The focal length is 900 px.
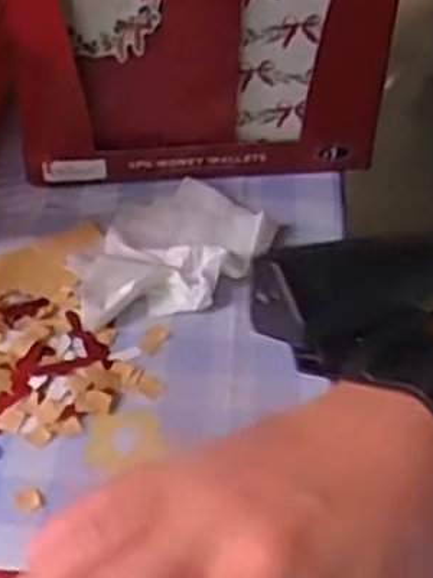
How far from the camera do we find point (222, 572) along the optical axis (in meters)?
0.263

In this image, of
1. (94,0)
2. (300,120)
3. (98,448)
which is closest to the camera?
(98,448)

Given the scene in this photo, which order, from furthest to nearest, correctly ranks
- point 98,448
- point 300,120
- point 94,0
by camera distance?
point 300,120
point 94,0
point 98,448

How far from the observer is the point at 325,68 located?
0.483 metres

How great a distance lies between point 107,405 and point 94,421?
10 millimetres

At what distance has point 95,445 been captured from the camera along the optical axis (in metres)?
0.391

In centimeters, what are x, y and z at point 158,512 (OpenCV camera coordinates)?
(-1.8, 6.8, 28.3)

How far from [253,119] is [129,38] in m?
0.089

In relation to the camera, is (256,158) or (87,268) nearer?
(87,268)

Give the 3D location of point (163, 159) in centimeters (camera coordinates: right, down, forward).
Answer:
(-3.0, -7.4, 50.9)

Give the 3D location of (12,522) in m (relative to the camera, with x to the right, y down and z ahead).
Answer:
(-0.083, 0.094, 0.369)

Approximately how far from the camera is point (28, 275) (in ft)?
1.520

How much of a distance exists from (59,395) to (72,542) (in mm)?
121

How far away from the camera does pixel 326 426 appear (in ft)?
0.964

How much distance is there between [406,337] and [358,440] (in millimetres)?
48

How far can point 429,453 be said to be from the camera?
0.283m

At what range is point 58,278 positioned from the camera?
46.1 centimetres

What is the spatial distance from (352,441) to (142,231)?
0.747ft

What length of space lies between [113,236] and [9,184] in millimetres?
94

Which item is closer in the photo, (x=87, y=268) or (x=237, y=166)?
(x=87, y=268)

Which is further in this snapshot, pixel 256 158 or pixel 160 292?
pixel 256 158

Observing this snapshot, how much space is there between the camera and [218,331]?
0.442 metres

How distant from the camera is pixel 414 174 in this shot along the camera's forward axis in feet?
5.381
